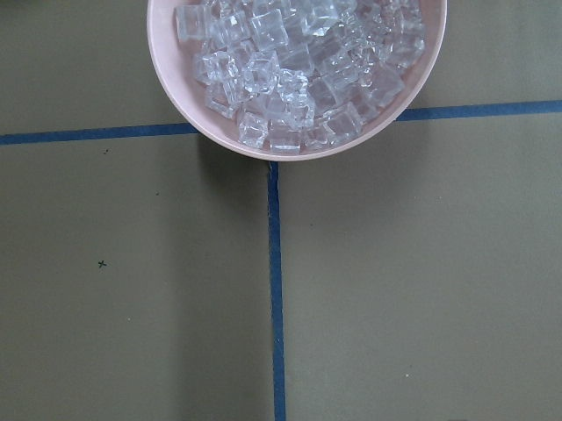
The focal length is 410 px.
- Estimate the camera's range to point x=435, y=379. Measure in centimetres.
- roughly 35.9 centimetres
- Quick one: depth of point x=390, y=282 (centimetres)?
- roughly 36.3 centimetres
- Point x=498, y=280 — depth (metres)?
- roughly 0.355 metres
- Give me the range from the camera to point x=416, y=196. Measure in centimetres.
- roughly 36.2 centimetres
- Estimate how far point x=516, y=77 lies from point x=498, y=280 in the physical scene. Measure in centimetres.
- roughly 17.9 centimetres
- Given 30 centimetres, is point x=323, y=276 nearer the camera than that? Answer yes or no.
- no
